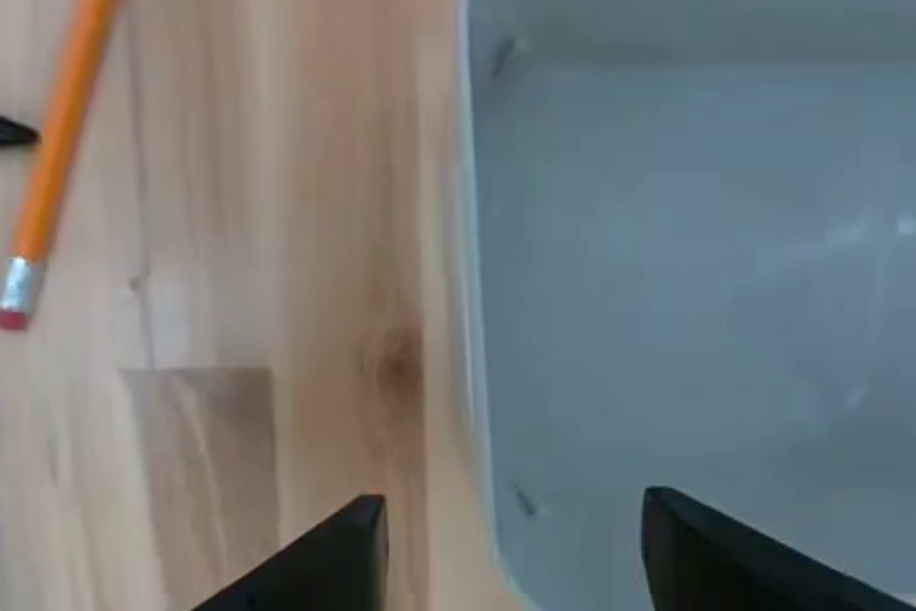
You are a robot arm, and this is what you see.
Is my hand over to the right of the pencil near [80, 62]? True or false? true
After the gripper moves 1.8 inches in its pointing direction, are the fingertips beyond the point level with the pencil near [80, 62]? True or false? false
